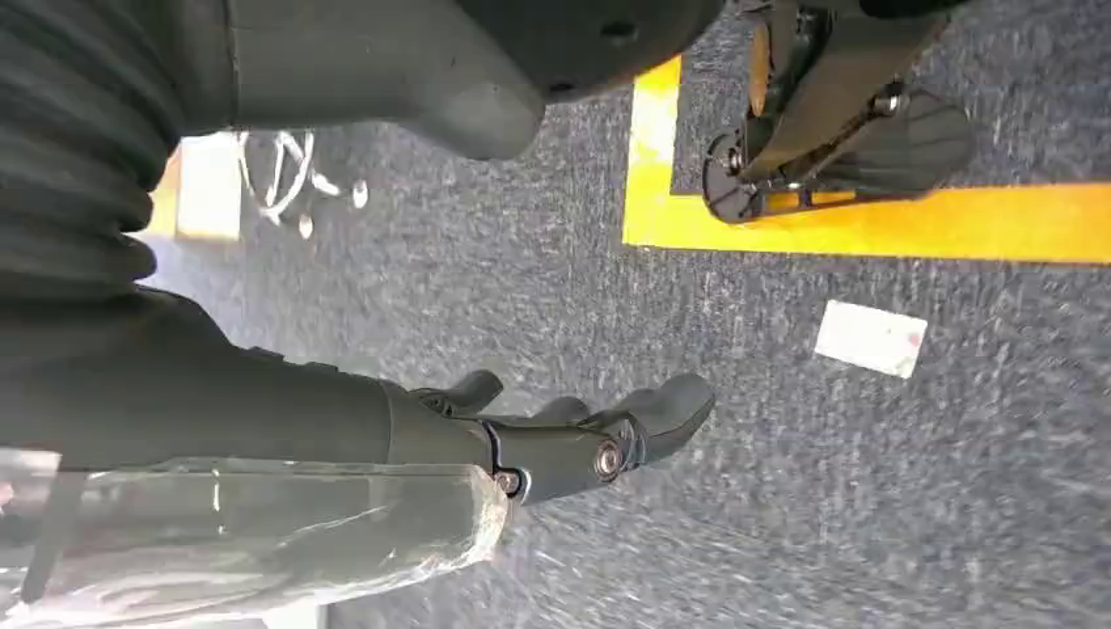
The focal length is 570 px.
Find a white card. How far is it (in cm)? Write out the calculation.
Position in the image: (870, 338)
Edges: (862, 367), (877, 310)
Size in the image = sqrt((877 - 862)^2 + (367 - 310)^2) = 59 px
Actual size: about 5.5 cm
Depth = focal length * actual size / size in the image = 570 * 5.5 / 59 = 53.1 cm
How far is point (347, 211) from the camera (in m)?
1.039
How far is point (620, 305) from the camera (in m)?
0.692
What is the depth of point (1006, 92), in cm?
45.7
